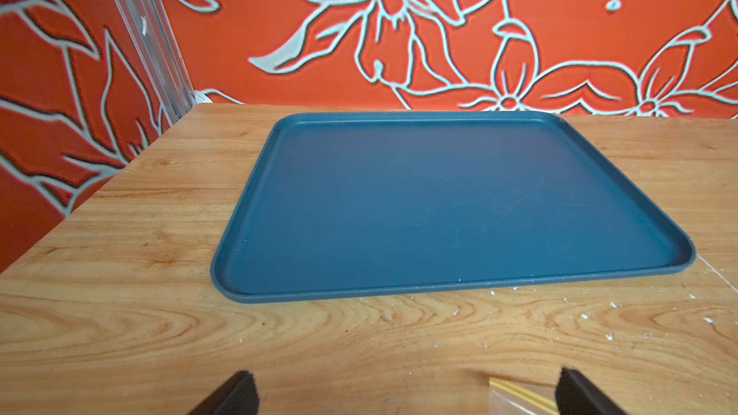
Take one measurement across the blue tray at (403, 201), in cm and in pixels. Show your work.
Actual span ≈ 38.8 cm
Opposite edges: (233, 211), (634, 185)
Apparent span = √((634 − 233)² + (211 − 185)²) = 402 px
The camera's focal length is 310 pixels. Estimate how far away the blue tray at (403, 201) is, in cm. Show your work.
Depth = focal length × actual span ÷ apparent span = 310 × 38.8 ÷ 402 = 29.9 cm
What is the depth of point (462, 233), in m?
0.272
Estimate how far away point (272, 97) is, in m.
0.484
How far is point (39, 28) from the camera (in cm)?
29.7
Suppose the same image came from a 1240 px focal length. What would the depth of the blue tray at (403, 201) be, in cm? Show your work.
Depth = focal length × actual span ÷ apparent span = 1240 × 38.8 ÷ 402 = 119.7 cm
